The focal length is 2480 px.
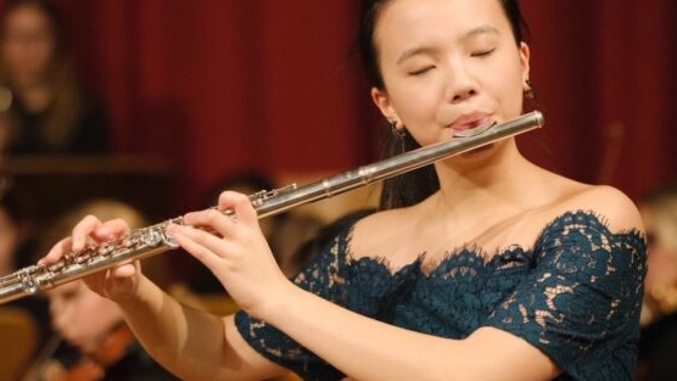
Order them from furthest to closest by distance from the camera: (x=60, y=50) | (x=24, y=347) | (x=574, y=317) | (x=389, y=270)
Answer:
(x=60, y=50) > (x=24, y=347) > (x=389, y=270) > (x=574, y=317)

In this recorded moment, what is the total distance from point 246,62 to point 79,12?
2.43 ft

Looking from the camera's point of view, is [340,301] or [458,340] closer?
[458,340]

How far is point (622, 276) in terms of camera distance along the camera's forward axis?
301 cm

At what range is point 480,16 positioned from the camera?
3.22m

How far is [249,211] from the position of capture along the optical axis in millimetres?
3013

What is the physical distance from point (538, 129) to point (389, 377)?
72 cm

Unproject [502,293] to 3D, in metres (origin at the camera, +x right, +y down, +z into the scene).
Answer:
(0.21, 0.13, 3.15)

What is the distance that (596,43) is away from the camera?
9098mm

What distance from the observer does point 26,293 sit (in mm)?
3335

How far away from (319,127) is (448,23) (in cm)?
638

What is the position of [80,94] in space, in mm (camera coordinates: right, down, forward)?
(-948, -354, 9135)

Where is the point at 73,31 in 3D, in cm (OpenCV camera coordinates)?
(-104, -63, 979)

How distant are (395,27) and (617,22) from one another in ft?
19.2

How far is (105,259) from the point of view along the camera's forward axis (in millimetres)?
3275

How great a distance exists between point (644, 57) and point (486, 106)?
6038 millimetres

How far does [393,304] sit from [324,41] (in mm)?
6099

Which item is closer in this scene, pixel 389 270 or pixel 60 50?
pixel 389 270

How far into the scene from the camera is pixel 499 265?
126 inches

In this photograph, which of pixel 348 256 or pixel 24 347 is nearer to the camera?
pixel 348 256

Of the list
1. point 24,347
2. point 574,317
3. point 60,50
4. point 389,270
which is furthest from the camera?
point 60,50

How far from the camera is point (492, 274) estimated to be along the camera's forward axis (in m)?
3.20

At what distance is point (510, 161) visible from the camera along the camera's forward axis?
11.0 ft
